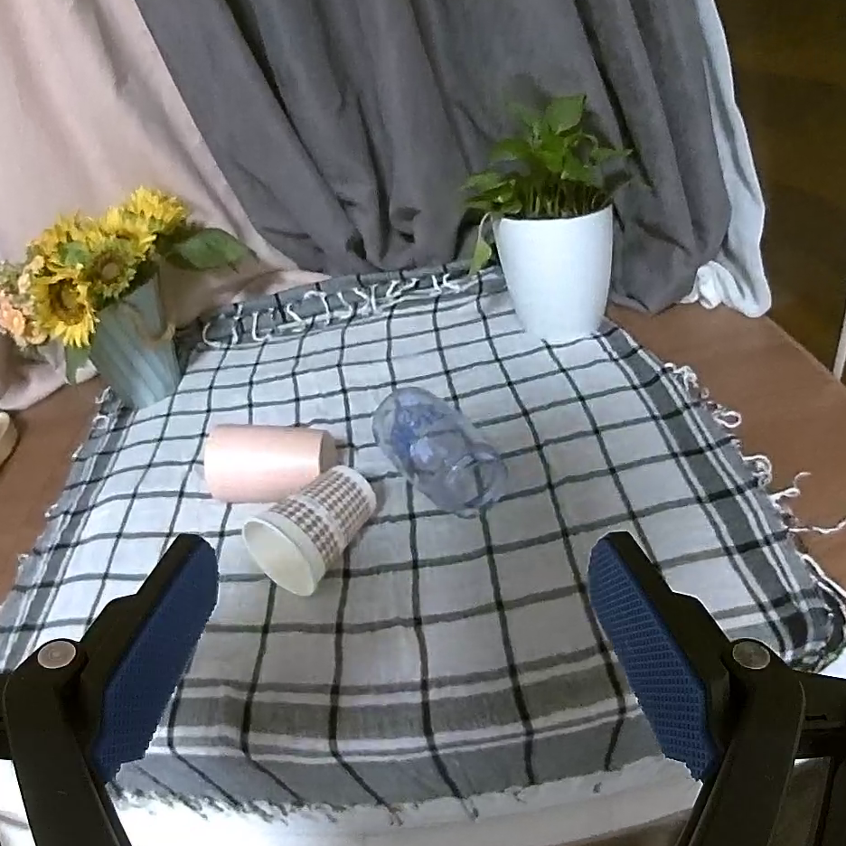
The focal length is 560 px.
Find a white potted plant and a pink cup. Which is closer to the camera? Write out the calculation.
White potted plant: pixel (547, 192), depth ≈ 56.8 cm
Pink cup: pixel (250, 465), depth ≈ 46.7 cm
Compare the depths: 46.7 < 56.8
Closer to the camera: pink cup
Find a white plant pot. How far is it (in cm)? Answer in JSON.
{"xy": [557, 260], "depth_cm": 56.7}
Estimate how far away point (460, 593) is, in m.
0.378
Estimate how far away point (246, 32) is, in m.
0.575
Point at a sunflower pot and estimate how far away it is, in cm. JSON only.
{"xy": [135, 359], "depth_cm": 66.4}
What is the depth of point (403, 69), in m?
0.573
